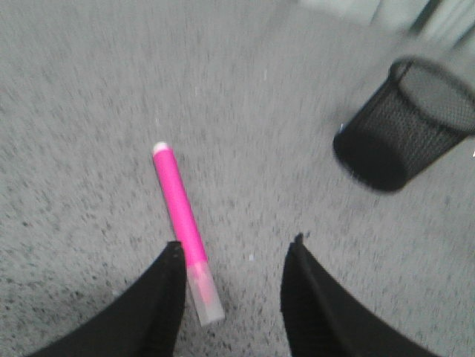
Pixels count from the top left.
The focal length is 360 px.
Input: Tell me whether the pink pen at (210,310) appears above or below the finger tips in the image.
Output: below
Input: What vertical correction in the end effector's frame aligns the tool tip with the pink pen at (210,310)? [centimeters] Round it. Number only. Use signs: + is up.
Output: -9
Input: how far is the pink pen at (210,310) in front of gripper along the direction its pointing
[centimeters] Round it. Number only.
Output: 8
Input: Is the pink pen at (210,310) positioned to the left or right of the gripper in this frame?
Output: left
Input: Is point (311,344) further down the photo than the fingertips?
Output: yes
